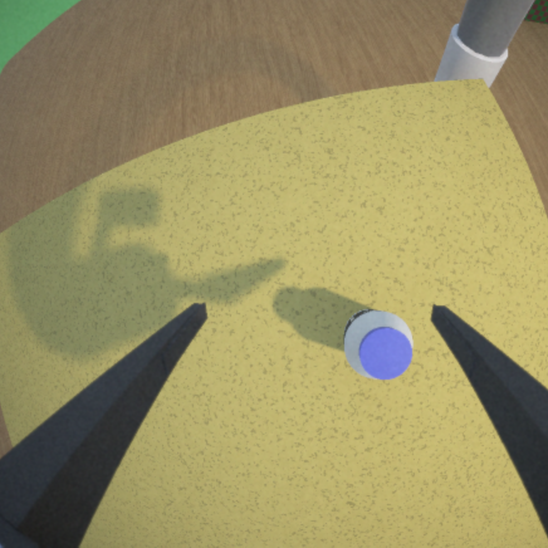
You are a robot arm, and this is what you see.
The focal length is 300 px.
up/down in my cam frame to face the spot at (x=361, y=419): Down
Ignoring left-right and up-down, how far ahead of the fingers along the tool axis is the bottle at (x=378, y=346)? 2.6 centimetres
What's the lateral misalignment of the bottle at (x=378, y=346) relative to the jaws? Right: 3.3 centimetres
